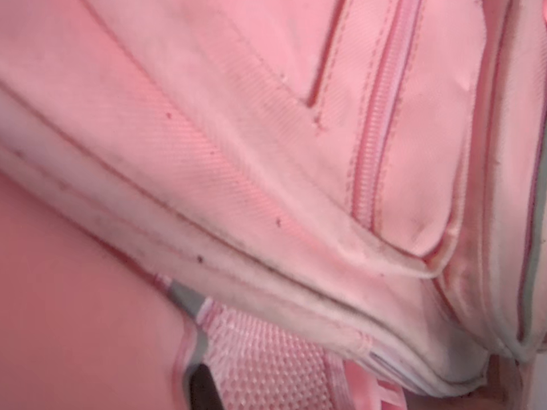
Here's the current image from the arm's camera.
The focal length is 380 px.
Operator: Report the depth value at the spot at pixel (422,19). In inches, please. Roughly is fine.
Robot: 6 in
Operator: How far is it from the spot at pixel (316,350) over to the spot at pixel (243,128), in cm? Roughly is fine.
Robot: 7 cm
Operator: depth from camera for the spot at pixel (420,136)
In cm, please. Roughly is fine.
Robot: 14 cm
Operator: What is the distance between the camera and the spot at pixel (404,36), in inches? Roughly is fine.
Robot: 5 in
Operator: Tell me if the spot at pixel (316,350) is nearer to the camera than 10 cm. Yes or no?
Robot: no
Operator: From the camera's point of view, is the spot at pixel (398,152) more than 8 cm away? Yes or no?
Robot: yes
